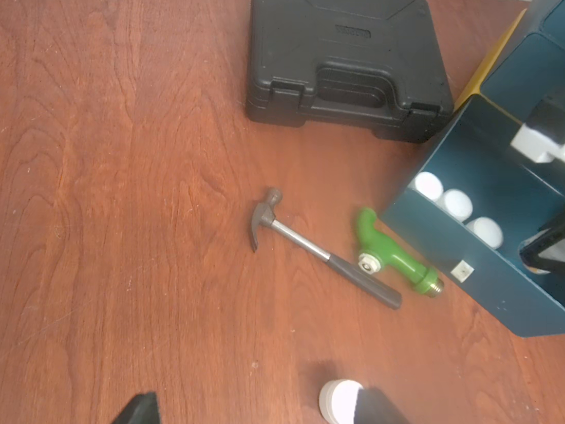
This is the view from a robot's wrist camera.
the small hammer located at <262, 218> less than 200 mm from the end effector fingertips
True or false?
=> False.
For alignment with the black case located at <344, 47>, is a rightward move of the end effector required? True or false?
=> True.
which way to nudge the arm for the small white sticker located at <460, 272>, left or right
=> Compared with the jaws, the small white sticker located at <460, 272> is off to the right.
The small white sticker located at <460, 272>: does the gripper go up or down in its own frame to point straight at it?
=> For pointing at the small white sticker located at <460, 272>, the required vertical shift in the tool frame is down.
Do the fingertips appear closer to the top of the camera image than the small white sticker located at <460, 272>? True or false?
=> False.
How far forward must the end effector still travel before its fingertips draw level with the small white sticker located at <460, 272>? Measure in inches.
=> Counting only the direction the gripper points, the small white sticker located at <460, 272> is ahead of the jaw tips by 8.6 in.
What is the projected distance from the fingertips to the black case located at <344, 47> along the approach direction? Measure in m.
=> Ignoring sideways offset, the black case located at <344, 47> is ahead of the fingertips along the gripper's pointing direction by 0.358 m.
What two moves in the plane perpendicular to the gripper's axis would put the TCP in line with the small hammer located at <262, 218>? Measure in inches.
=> The in-plane displacement from the gripper axis to the small hammer located at <262, 218> amounts to 0.1 in right and 3.2 in down.
